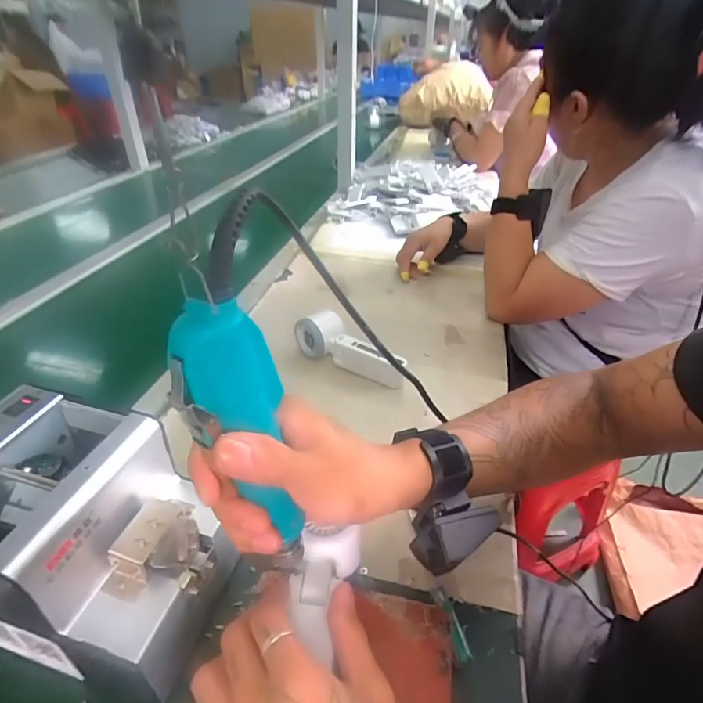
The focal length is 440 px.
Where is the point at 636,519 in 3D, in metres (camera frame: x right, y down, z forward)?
(0.767, 0.451, 1.188)

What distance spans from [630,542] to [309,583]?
1.202 meters

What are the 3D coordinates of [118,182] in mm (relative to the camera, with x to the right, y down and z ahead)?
(-752, -547, 1426)

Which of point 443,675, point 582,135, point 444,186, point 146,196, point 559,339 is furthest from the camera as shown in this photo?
point 146,196

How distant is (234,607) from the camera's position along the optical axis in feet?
1.164

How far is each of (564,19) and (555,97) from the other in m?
0.091

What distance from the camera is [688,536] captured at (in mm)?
1159

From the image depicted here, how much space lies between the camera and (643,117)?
59.1 cm

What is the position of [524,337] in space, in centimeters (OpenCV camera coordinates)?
(31.8, -2.7, 81.4)

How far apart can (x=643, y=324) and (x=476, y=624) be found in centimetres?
56.1

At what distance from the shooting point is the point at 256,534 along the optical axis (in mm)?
249

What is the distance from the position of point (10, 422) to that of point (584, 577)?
1.216 metres

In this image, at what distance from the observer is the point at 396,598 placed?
327 millimetres

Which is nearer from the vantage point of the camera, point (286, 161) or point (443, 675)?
point (443, 675)

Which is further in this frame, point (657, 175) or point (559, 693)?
point (657, 175)

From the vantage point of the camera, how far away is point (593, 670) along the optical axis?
0.418 meters

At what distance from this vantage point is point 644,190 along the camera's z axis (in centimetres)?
56.6

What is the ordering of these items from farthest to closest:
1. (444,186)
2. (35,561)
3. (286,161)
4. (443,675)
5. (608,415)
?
(286,161)
(444,186)
(608,415)
(443,675)
(35,561)

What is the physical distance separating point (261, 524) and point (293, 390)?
31.1cm

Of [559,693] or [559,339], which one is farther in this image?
[559,339]

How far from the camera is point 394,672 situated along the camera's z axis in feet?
0.960

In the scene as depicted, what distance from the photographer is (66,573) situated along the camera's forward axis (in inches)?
11.09

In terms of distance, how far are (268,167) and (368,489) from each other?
4.891ft
